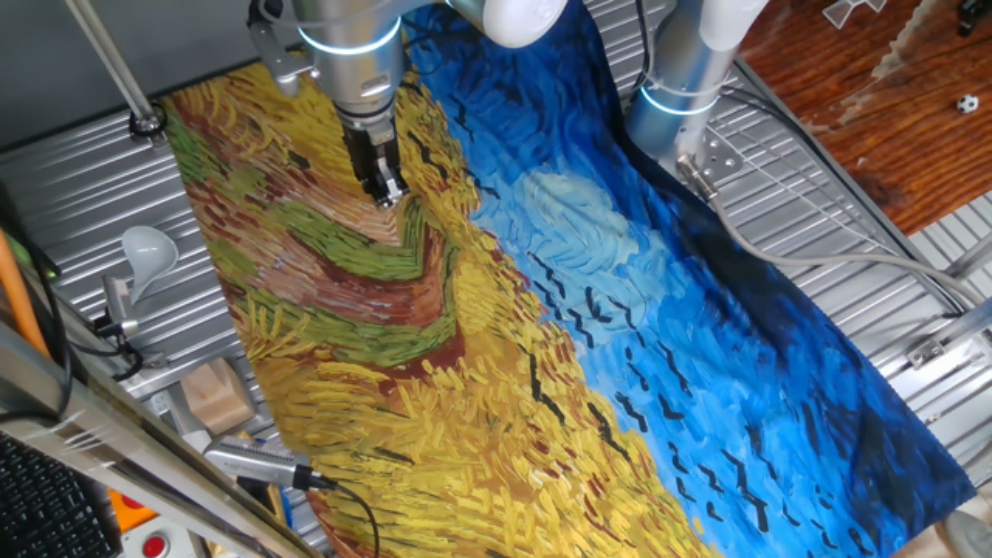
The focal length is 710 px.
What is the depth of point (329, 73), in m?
0.710
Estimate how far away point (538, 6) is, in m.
0.633
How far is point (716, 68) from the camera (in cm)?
100.7
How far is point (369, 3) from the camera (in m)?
0.642
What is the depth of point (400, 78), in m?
0.757
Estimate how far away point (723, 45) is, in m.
0.965
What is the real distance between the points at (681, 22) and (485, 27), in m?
0.422
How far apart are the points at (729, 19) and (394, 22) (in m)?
0.460
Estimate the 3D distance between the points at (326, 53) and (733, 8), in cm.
51.7
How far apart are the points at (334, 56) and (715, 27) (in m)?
0.504
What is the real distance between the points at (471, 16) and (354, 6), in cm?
10.5
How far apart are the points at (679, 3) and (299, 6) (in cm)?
52.1
